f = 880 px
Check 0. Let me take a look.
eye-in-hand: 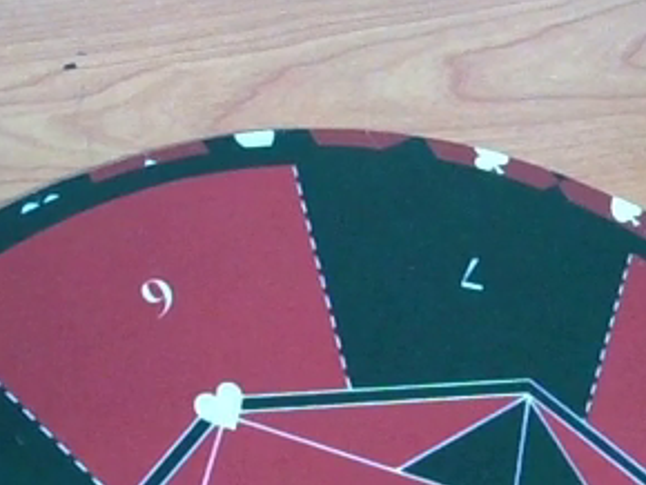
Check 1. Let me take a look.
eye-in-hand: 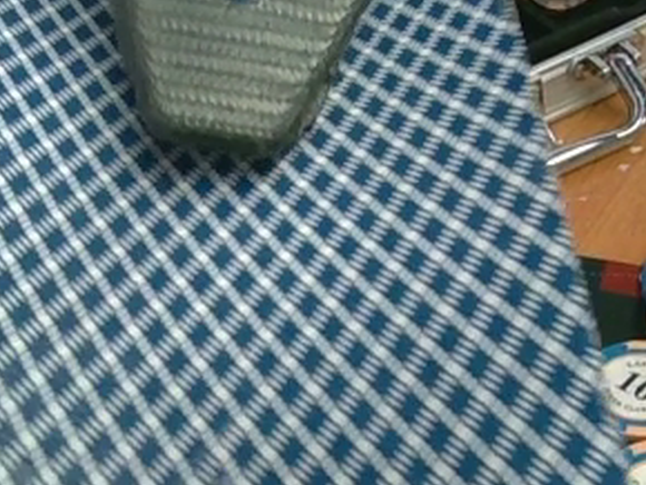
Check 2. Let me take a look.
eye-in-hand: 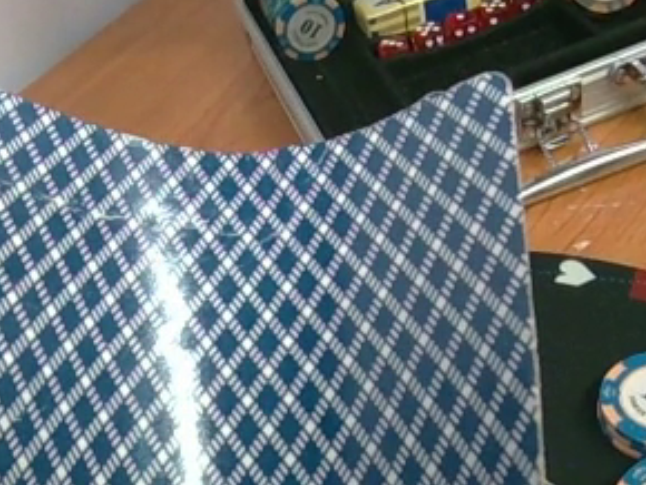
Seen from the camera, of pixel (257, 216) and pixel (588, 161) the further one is pixel (588, 161).
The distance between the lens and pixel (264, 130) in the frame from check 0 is 34 cm.
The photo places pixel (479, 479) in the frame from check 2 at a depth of 7 cm.
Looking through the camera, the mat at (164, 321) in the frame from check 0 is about 29 cm away.
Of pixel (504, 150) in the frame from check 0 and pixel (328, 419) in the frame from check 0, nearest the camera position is pixel (328, 419) in the frame from check 0.
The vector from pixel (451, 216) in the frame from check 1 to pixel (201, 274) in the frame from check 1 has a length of 2 cm.
